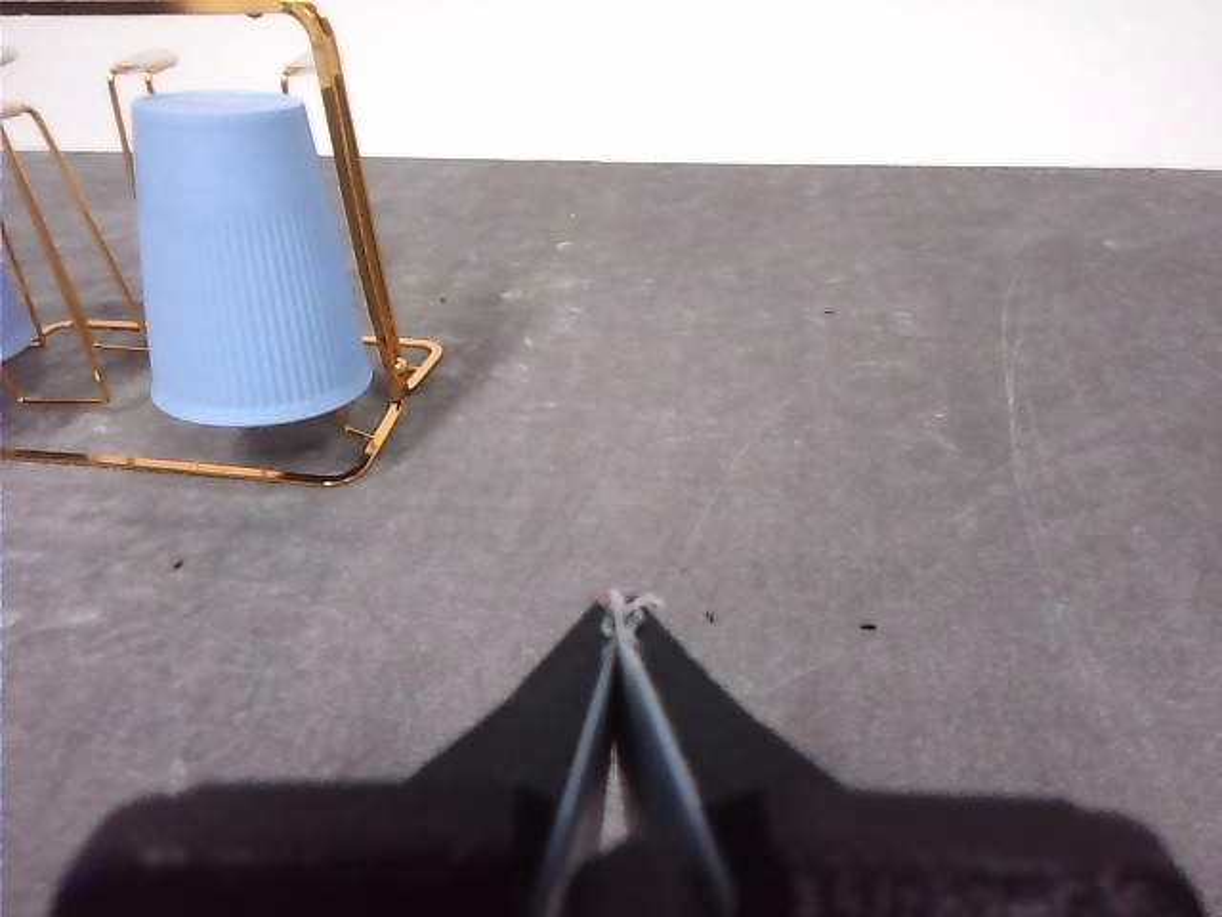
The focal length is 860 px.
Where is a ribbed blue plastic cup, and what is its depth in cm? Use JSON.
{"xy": [252, 319], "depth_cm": 30.5}
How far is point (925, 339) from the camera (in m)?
0.45
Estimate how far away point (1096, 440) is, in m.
0.37
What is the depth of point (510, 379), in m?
0.43
